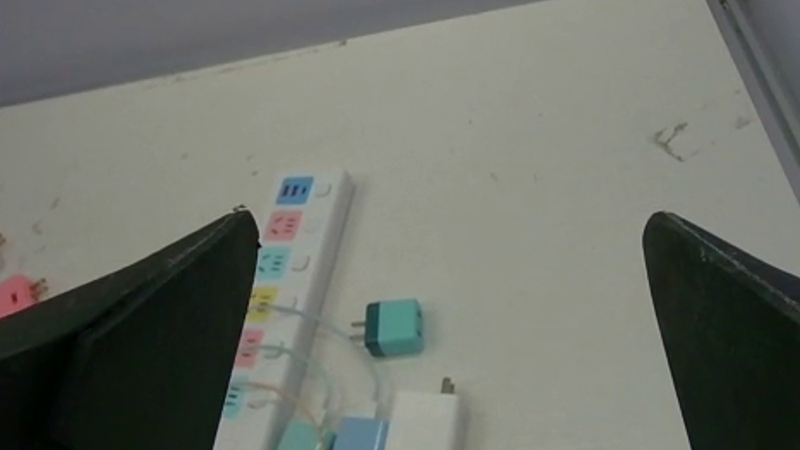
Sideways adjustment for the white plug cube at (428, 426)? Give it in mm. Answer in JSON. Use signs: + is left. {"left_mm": 18}
